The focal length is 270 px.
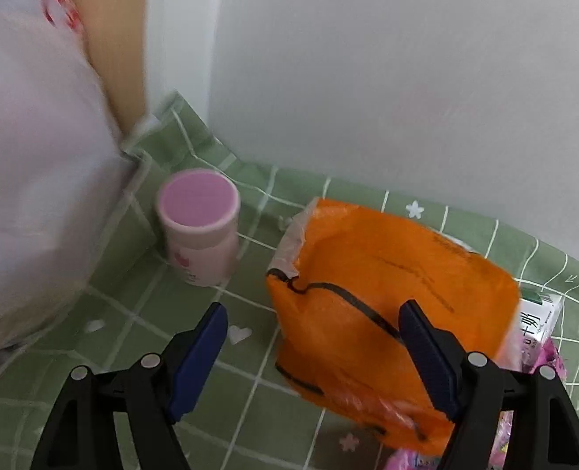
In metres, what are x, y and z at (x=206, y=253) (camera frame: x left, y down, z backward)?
(0.051, 0.011, -0.161)

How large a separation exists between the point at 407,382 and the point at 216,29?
0.808 ft

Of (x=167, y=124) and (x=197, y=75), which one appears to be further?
(x=197, y=75)

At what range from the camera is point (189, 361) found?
0.075 metres

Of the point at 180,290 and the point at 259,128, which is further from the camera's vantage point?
the point at 259,128

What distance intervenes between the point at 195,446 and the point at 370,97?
253mm

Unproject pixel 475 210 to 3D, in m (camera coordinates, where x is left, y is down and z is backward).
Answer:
(-0.154, -0.021, -0.187)

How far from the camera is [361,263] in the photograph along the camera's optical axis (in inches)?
4.92

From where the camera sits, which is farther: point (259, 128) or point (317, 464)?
point (259, 128)

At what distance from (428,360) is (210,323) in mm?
79

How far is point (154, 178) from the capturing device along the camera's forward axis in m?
0.141

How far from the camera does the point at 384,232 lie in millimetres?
141

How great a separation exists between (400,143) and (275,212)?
113 millimetres

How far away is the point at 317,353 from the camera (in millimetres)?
103

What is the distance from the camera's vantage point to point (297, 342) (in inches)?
4.27

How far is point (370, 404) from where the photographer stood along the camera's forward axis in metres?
0.091

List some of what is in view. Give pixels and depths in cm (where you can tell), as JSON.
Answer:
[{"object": "green checked tablecloth", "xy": [244, 415], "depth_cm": 13.9}, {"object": "crumpled orange packet", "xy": [384, 301], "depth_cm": 11.2}, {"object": "white plastic bag", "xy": [24, 169]}, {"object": "small pink-lidded jar", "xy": [200, 229], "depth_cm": 14.3}, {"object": "white carton", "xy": [534, 322], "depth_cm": 14.1}]

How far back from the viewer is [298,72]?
0.553ft
